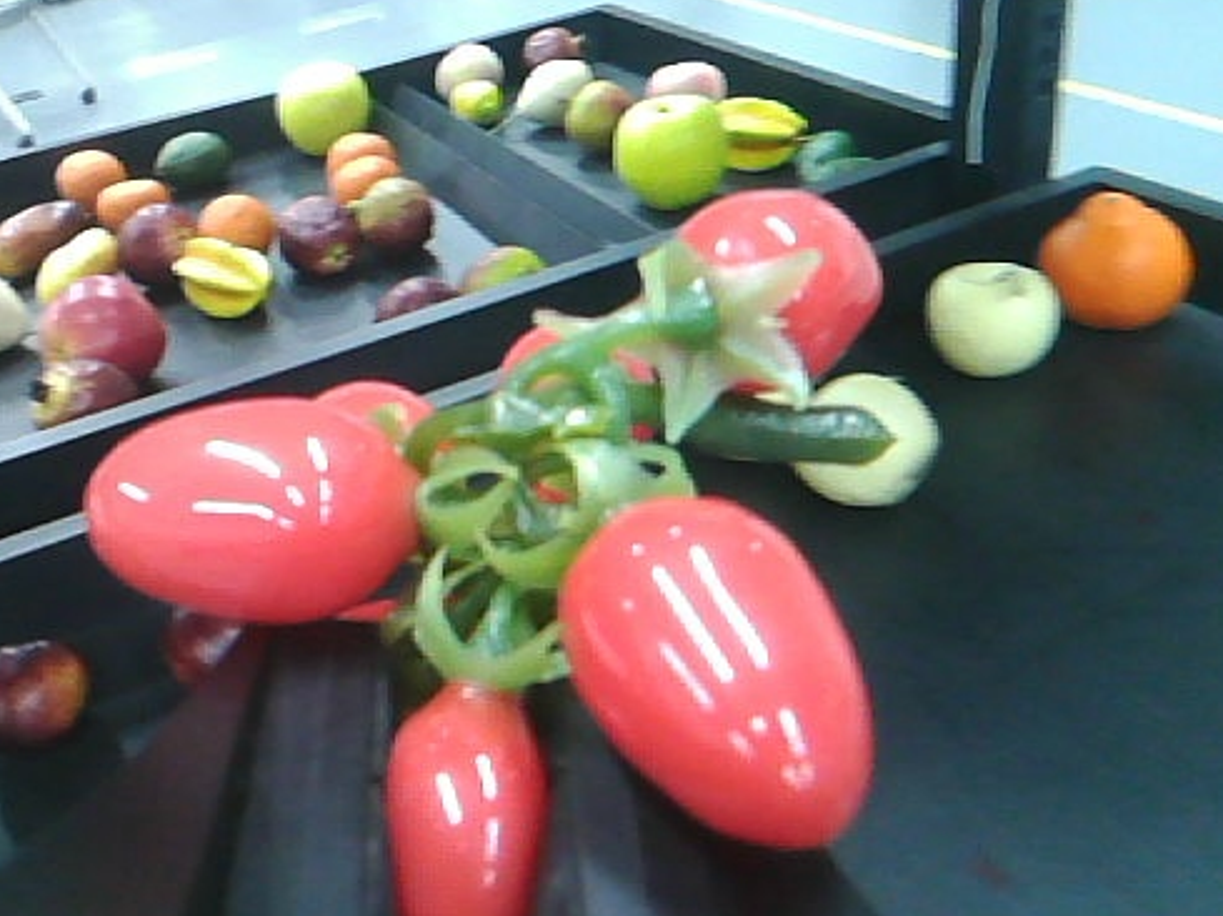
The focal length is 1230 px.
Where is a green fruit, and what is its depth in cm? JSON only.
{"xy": [193, 161], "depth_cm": 144.1}
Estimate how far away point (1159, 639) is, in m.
0.647
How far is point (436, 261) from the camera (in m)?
1.198
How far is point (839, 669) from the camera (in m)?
0.103
